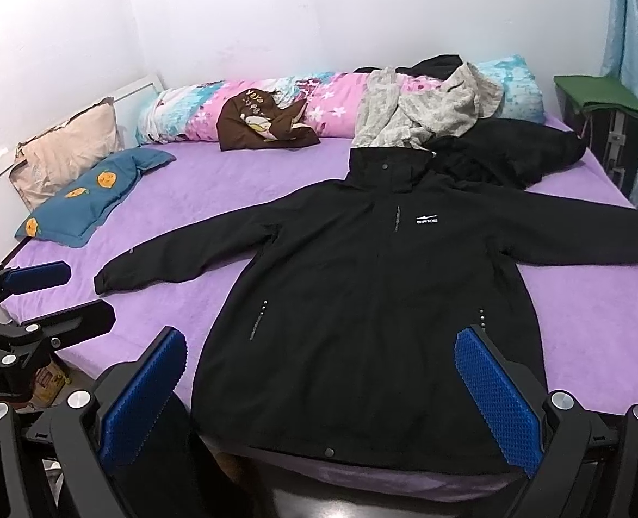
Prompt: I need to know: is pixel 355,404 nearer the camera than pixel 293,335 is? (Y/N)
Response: Y

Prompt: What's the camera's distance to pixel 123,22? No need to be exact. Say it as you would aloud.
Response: fifty-seven inches

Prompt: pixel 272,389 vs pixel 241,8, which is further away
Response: pixel 241,8

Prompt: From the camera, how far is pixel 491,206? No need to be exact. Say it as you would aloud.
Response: twenty-seven inches

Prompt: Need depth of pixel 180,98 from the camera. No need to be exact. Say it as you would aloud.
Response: sixty inches

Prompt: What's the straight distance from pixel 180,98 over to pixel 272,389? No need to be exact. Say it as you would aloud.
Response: sixty-three inches

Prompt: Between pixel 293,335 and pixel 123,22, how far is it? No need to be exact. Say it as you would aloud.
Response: eighty-five inches

